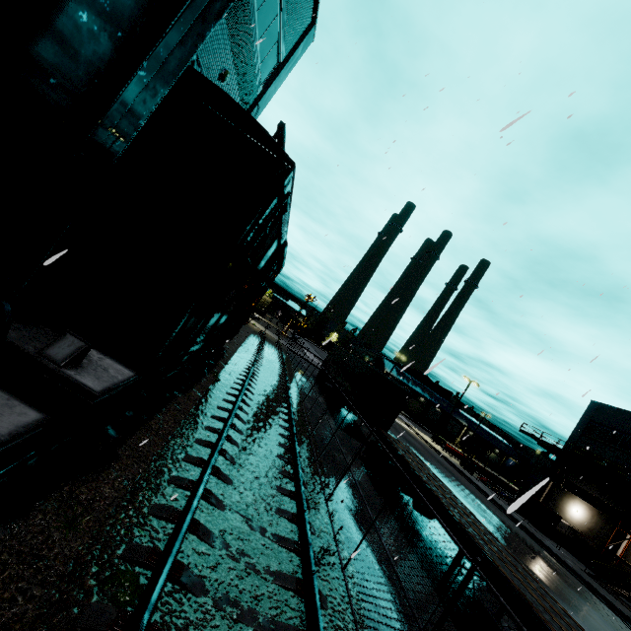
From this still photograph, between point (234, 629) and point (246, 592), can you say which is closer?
point (234, 629)

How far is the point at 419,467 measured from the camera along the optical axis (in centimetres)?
1227

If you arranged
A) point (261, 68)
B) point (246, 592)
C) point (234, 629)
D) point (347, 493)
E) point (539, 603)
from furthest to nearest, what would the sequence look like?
1. point (261, 68)
2. point (347, 493)
3. point (539, 603)
4. point (246, 592)
5. point (234, 629)

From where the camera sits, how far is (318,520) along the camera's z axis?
6.68 metres

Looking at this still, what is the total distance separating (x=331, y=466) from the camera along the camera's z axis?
1058cm

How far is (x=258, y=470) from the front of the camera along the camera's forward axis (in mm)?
7035

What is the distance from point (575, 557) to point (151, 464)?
37.9 m

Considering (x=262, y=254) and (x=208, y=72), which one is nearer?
(x=262, y=254)

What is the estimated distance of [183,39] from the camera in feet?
4.26

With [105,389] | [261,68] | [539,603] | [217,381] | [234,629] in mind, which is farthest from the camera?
[261,68]

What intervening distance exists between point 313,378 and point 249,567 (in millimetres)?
26707

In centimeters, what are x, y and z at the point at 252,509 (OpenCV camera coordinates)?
(-112, 348, 566)

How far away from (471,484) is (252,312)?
28500 mm

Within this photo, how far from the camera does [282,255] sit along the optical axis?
9992 mm

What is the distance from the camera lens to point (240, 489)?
5945 millimetres

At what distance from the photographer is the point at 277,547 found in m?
5.13

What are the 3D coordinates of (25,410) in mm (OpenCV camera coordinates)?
(-2186, 716, 2375)

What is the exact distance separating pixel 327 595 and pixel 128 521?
10.4 feet

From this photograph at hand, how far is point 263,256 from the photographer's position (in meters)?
7.02

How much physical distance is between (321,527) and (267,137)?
23.4 feet

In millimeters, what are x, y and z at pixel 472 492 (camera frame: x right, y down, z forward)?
(12804, 14409, 25688)

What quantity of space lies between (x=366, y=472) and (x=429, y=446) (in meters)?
28.9

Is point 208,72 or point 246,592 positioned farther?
point 208,72
